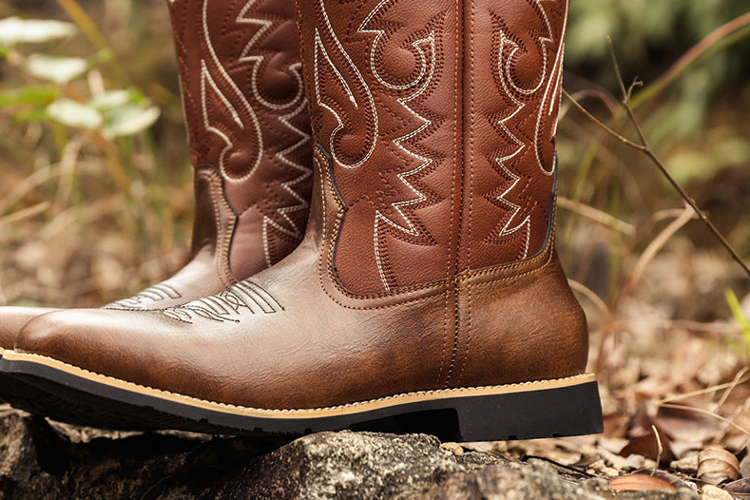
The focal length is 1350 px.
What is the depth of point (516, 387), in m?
0.699
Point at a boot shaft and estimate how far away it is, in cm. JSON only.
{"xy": [435, 57], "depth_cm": 69.3}
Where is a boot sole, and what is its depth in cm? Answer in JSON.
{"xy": [370, 413], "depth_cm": 68.0}
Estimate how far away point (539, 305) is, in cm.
70.9
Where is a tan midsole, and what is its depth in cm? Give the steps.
Pixel: (298, 413)
Edges: (4, 356), (593, 380)
Span in the image = sqrt((593 - 4)**2 + (380 - 356)**2) = 589 px
Actual span ~ 29.6 cm
Distance = focal length * actual span / span in the image = 1350 * 29.6 / 589 = 67.8 cm
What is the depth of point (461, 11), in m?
0.693
